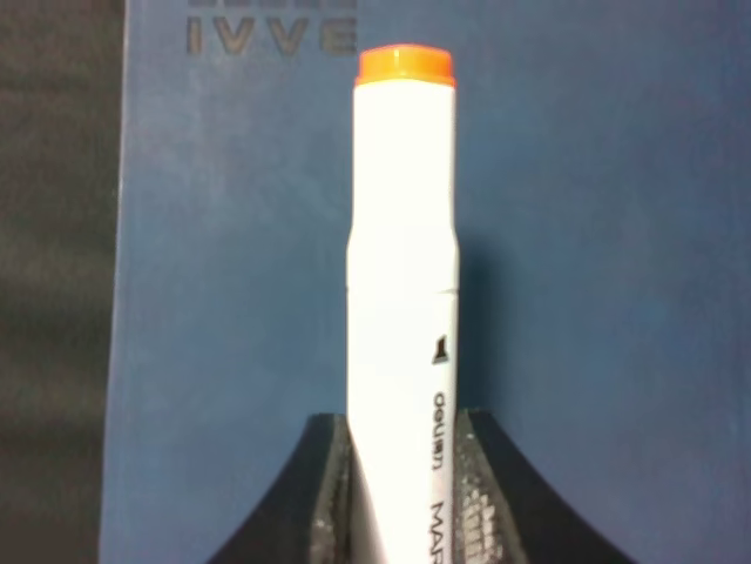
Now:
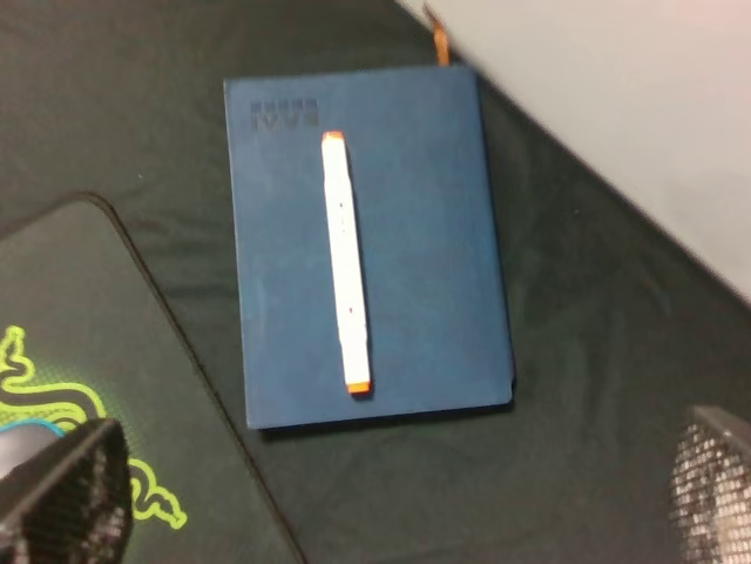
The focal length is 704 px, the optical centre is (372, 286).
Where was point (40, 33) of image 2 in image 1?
out of view
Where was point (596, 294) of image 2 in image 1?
out of view
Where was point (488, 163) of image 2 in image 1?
out of view
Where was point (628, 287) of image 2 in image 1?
out of view
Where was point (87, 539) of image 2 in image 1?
on the gripper
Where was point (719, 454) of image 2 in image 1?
on the gripper
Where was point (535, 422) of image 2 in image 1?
out of view
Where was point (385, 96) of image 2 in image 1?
out of view
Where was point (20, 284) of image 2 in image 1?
out of view
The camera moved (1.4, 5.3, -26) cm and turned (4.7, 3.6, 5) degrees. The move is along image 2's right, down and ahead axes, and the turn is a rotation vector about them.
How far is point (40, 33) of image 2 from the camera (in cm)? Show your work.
Same point in image 1: out of view, so can't triangulate
Depth ≈ 46.0 cm
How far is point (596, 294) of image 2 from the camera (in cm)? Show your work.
Same point in image 1: out of view, so can't triangulate
Depth ≈ 44.4 cm
